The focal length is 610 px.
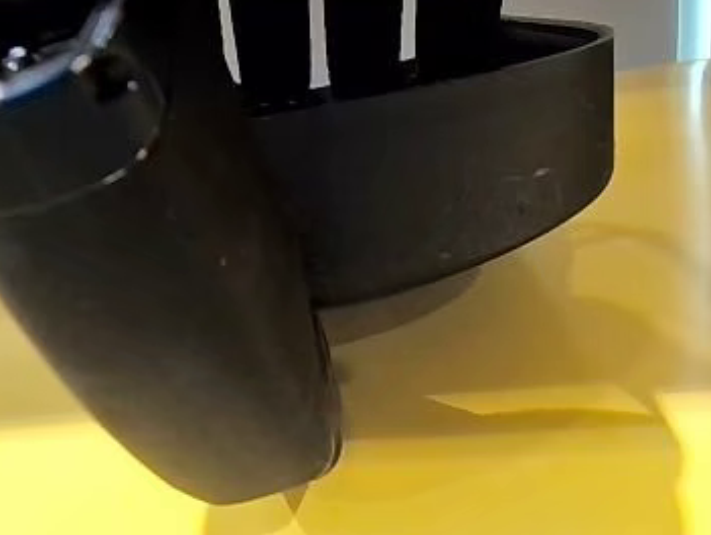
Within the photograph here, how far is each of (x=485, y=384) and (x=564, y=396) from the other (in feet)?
0.051

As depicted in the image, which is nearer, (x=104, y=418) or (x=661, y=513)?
(x=104, y=418)

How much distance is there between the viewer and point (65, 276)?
55 mm

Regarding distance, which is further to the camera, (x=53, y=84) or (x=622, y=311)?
(x=622, y=311)

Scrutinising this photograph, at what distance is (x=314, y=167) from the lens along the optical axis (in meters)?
0.087

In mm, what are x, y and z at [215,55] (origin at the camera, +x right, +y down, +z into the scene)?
(-15, -22, 61)

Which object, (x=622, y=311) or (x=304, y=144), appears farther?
(x=622, y=311)

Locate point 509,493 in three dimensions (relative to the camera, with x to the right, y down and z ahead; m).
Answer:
(0.026, 0.038, 0.113)

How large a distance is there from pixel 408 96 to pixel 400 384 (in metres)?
0.071

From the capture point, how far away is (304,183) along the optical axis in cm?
8.7

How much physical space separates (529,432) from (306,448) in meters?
0.058

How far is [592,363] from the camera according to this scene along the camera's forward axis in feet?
0.463

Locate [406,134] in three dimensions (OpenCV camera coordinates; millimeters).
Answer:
(7, -19, 88)

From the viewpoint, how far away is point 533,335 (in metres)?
0.150

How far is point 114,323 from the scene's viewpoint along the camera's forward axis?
0.059 meters

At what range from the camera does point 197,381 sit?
67 millimetres

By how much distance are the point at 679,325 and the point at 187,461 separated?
0.121 meters

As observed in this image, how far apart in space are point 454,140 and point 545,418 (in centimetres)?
6.6

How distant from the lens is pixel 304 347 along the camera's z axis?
7.7cm

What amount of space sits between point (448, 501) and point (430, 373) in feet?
0.107

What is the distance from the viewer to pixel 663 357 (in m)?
0.141

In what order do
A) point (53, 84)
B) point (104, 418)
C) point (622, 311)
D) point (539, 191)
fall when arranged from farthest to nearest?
1. point (622, 311)
2. point (539, 191)
3. point (104, 418)
4. point (53, 84)

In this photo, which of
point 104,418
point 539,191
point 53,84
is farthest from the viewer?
point 539,191
